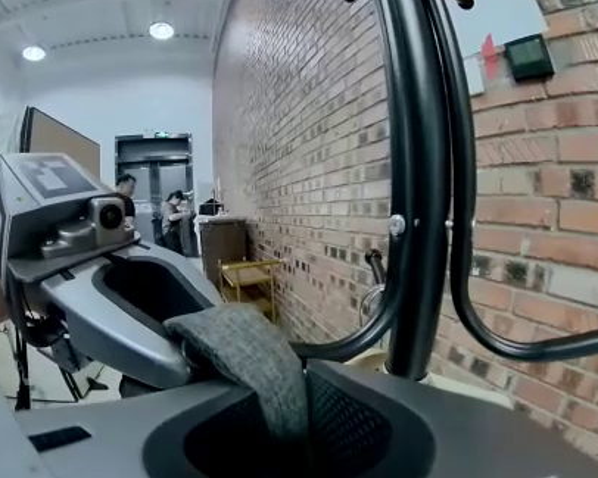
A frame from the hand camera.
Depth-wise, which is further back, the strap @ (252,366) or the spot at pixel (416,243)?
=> the spot at pixel (416,243)
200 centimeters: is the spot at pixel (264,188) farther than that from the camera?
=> no
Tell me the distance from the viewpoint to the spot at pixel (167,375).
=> about 8 centimeters
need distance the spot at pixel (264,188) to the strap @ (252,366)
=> about 162 centimeters
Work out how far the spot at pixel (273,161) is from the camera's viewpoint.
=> about 143 centimeters
